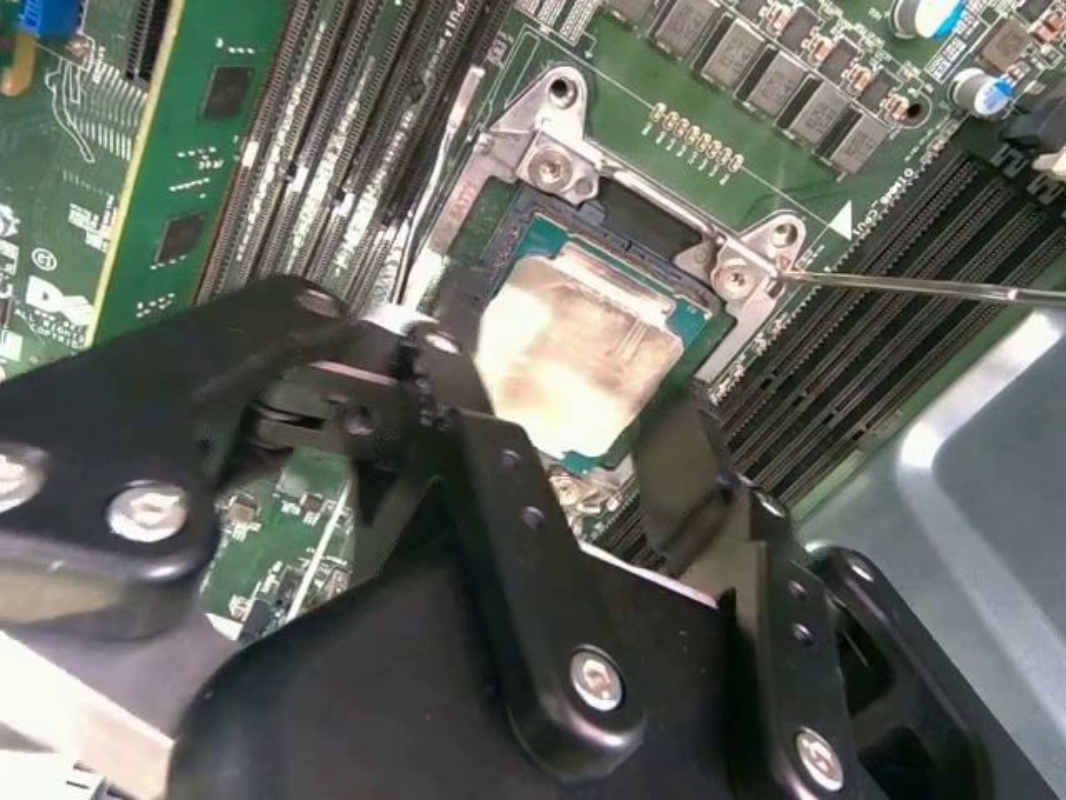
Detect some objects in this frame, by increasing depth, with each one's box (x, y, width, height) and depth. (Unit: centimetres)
- black memory slot: [197, 0, 124, 302], 11.9 cm
- cylindrical capacitor: [949, 68, 64, 50], 12.0 cm
- black memory slot: [237, 0, 121, 285], 12.0 cm
- black memory slot: [253, 0, 132, 272], 12.4 cm
- black memory slot: [343, 3, 108, 192], 12.5 cm
- black memory slot: [316, 0, 169, 308], 12.6 cm
- metal CPU socket bracket: [428, 67, 378, 313], 12.8 cm
- green motherboard: [0, 0, 1066, 640], 13.5 cm
- black memory slot: [381, 0, 132, 225], 13.6 cm
- grey metal panel: [800, 313, 266, 484], 15.0 cm

